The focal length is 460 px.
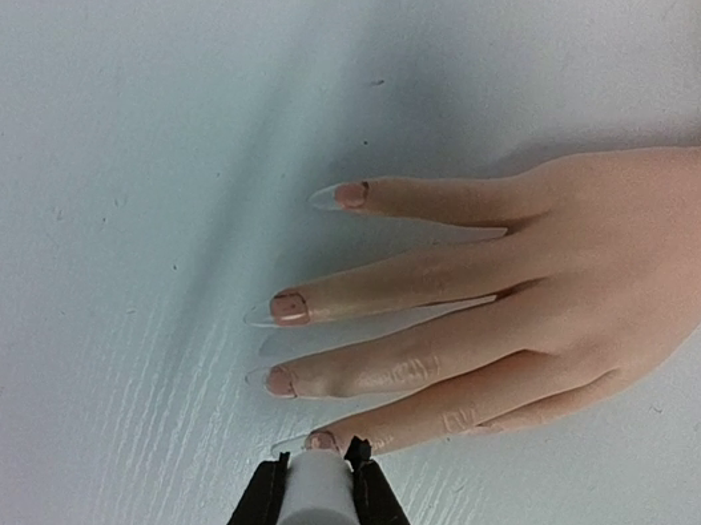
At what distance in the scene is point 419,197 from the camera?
126 mm

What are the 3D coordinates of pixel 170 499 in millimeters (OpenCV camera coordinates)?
(-72, 99, 162)

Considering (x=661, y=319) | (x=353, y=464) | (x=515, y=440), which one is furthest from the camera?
(x=515, y=440)

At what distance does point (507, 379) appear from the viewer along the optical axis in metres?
0.12

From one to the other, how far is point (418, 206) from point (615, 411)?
119 mm

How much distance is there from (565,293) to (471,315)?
0.03m

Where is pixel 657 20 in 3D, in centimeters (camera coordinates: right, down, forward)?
(14.4, -10.9, 15.9)

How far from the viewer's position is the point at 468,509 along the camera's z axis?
0.518 feet

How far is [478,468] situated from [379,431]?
0.06 meters

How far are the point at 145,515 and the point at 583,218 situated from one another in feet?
0.65

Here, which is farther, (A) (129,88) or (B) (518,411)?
(A) (129,88)

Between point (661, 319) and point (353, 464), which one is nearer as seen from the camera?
point (353, 464)

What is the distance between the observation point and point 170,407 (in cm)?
16.3

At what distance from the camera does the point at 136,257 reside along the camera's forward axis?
0.16 metres

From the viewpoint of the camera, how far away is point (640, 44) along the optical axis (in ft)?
0.52

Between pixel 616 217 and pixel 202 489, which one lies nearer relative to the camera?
pixel 616 217

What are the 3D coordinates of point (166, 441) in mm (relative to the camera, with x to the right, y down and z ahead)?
(-72, 72, 163)

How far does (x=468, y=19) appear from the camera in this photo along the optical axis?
162 mm

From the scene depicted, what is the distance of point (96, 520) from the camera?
6.42 inches

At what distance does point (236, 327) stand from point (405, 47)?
12.4 cm

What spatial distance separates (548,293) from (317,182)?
0.09m

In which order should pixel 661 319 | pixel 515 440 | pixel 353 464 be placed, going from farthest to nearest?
1. pixel 515 440
2. pixel 661 319
3. pixel 353 464

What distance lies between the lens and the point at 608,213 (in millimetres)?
114
